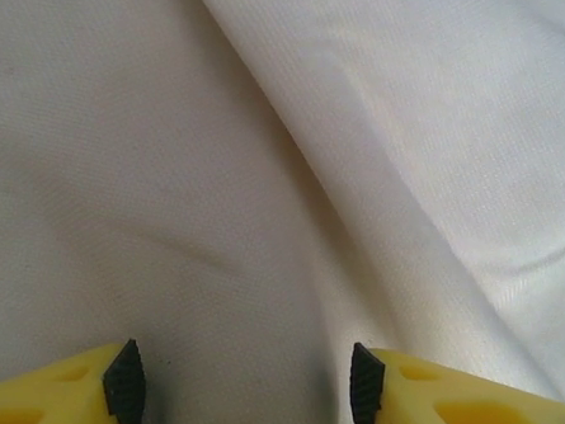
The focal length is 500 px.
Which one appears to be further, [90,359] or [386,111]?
[386,111]

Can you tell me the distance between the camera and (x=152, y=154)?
99 millimetres

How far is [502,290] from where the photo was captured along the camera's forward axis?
13.0 cm

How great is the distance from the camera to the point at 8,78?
0.090m

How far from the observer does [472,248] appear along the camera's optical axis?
0.128 m

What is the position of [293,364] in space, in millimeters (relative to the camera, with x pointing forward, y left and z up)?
(105, -2, -31)

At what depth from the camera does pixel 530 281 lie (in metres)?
0.135

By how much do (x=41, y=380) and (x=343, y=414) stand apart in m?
0.064

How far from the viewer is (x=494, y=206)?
131 mm

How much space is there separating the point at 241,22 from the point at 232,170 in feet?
0.102

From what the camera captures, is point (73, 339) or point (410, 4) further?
point (410, 4)

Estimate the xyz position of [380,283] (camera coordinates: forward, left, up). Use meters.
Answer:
(0.114, -0.022, -0.016)

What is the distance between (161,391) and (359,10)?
9.5cm

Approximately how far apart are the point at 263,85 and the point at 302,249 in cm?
3.6

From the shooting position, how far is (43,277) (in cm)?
9.3

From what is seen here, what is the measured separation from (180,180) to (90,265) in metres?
0.024

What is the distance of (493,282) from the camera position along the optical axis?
0.425ft

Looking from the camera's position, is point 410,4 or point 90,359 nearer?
point 90,359

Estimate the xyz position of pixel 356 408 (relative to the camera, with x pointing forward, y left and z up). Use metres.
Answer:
(0.094, -0.013, -0.036)

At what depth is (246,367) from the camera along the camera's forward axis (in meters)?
0.102

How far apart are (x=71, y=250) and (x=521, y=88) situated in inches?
4.72
